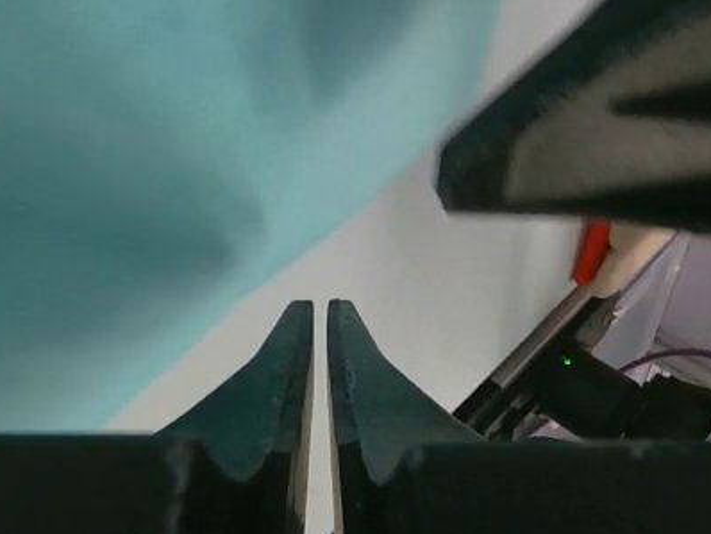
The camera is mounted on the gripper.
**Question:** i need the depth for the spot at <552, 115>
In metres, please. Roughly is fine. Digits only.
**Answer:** 0.13

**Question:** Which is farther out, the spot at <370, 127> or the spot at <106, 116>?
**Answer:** spot at <370, 127>

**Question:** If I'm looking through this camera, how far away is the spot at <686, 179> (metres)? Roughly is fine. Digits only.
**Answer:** 0.14

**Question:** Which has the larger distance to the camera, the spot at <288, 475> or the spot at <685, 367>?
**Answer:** spot at <685, 367>

